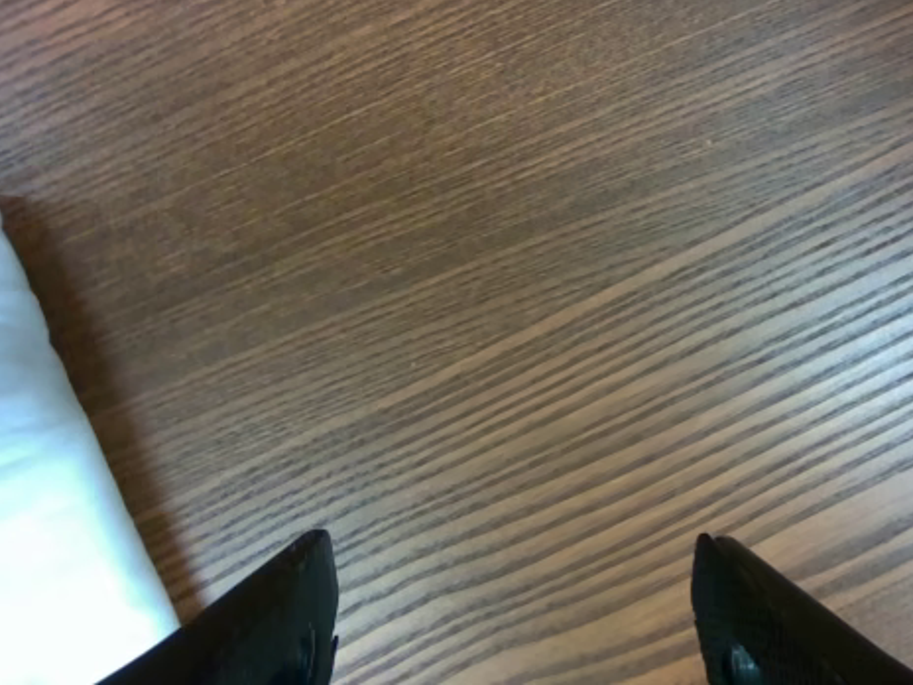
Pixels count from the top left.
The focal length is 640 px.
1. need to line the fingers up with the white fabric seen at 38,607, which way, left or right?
left
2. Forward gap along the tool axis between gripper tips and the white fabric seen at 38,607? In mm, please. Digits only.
58
